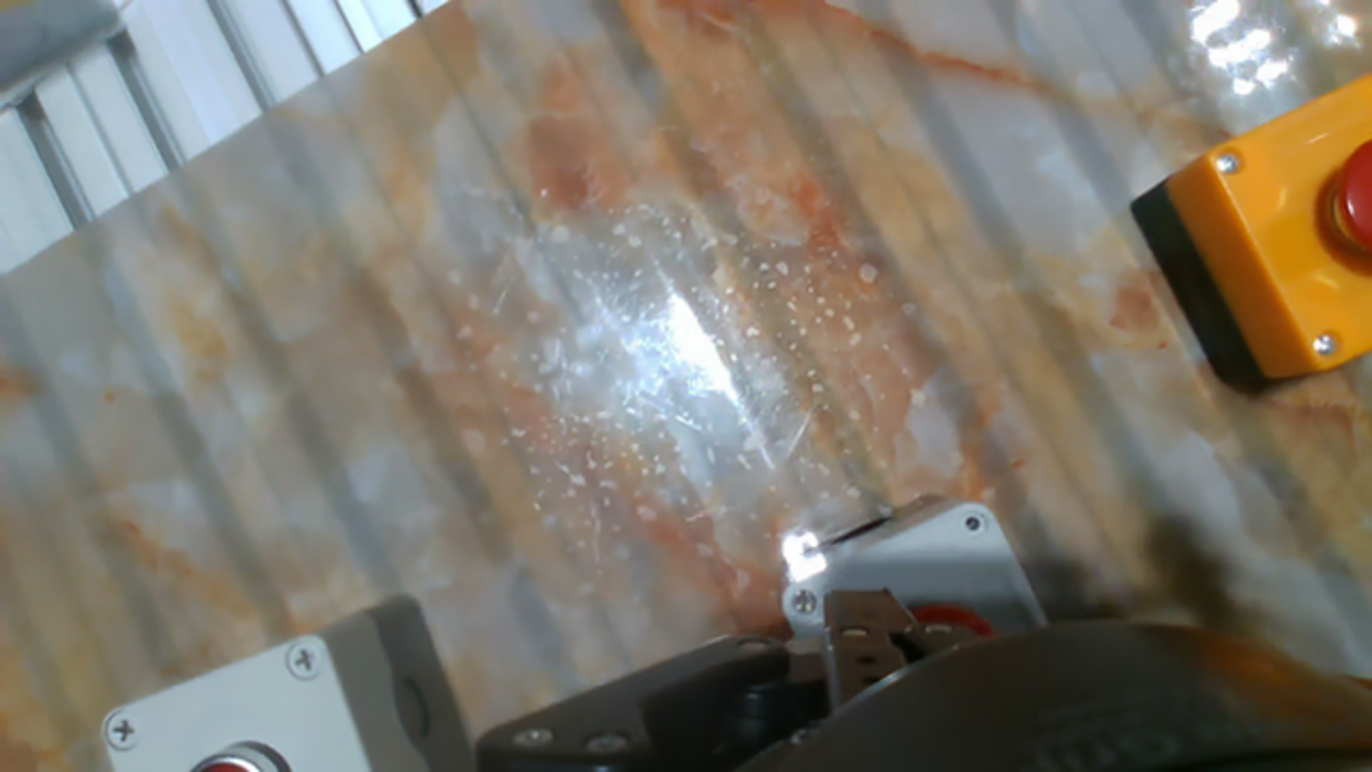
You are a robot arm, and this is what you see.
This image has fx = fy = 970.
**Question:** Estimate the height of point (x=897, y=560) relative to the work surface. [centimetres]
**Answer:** 6.9 cm

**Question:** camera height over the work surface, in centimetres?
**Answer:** 37.5 cm

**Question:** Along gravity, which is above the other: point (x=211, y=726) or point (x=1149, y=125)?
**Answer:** Point (x=211, y=726)

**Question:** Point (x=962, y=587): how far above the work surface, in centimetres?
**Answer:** 7.0 cm

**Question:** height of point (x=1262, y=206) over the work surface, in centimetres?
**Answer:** 6.4 cm

